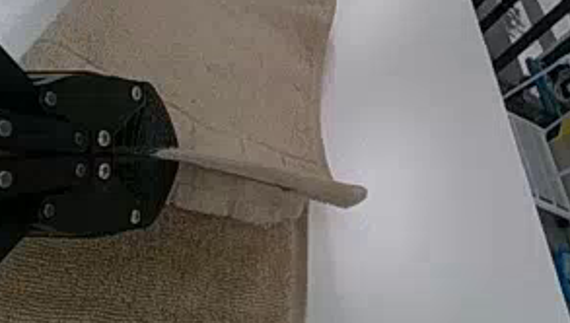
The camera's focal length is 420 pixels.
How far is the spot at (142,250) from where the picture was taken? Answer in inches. 8.6in.
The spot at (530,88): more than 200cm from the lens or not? Yes.
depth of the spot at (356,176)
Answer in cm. 32.3cm.
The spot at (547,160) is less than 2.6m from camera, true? Yes.
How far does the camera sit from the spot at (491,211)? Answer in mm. 377mm.
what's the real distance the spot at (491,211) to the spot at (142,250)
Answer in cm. 30.6cm.
